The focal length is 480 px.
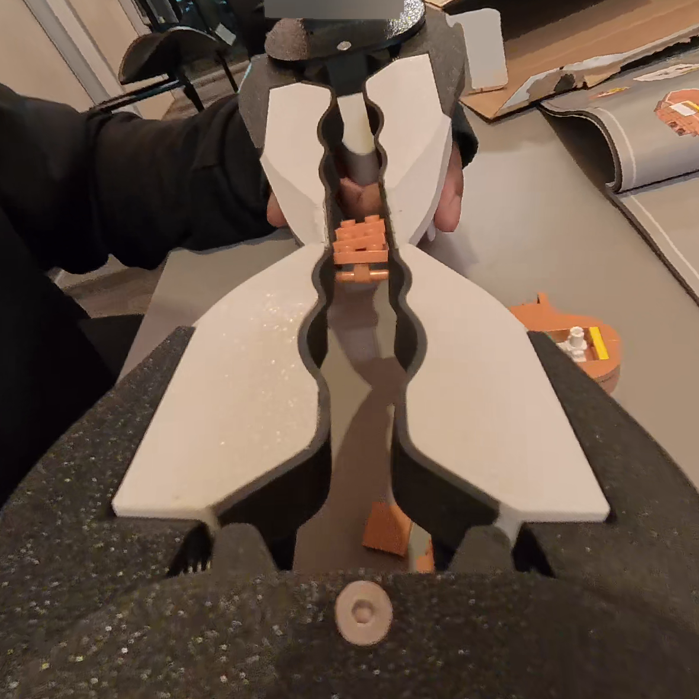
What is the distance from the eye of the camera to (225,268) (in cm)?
33.6

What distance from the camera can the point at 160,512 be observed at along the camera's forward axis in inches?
2.64

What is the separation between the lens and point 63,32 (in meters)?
2.595

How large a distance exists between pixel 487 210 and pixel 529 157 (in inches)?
2.37

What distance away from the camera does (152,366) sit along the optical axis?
87mm

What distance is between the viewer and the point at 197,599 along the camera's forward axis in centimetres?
5.5

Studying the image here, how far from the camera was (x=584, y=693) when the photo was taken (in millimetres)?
49

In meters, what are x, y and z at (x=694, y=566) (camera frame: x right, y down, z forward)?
(0.042, 0.025, 0.061)

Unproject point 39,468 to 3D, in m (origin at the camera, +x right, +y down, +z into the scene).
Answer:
(-0.044, 0.016, 0.072)

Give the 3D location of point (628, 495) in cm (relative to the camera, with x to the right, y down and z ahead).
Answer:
(3.9, 1.9, 6.8)

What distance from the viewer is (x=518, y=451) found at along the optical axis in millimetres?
74

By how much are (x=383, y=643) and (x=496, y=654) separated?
0.036 feet

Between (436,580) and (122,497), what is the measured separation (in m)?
0.042

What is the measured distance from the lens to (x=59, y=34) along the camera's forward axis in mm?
2594

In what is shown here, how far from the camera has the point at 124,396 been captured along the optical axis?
3.24 inches
